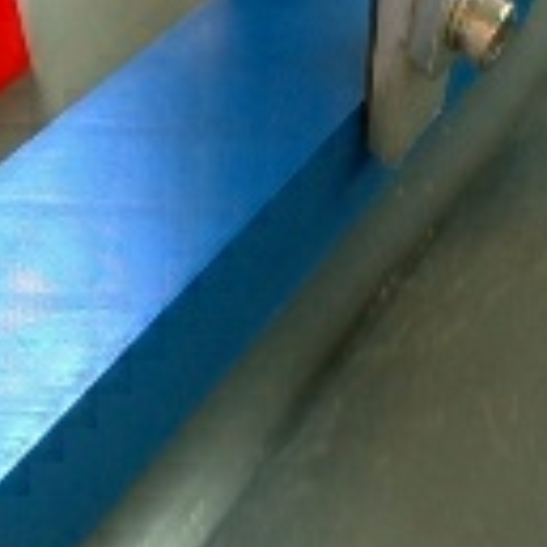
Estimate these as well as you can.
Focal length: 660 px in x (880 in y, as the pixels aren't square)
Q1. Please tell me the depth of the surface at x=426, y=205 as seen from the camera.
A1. 16.6 centimetres

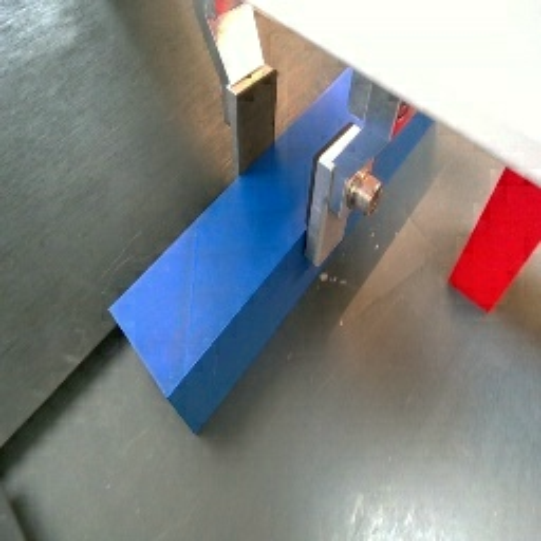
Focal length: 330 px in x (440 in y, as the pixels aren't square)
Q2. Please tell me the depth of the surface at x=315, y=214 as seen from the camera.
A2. 13.7 centimetres

